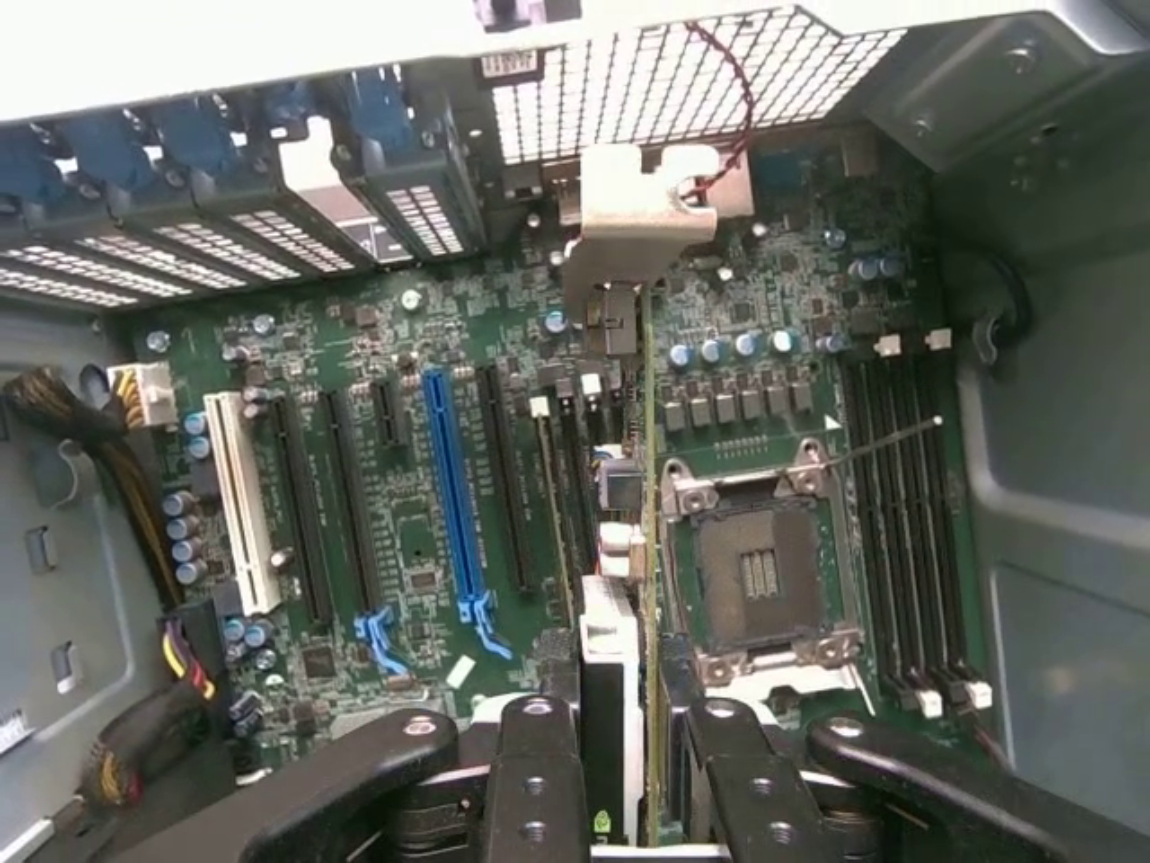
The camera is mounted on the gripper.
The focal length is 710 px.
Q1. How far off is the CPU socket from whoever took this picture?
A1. 28.8 cm

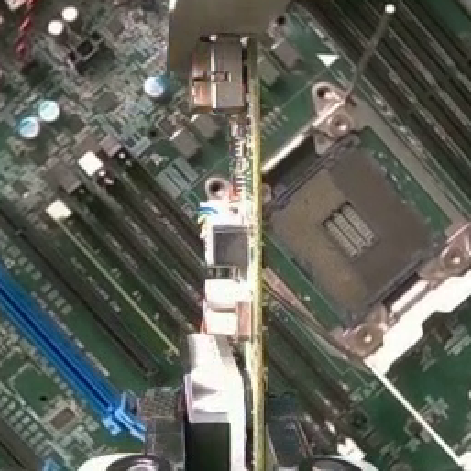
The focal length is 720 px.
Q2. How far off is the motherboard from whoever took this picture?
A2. 28.2 cm

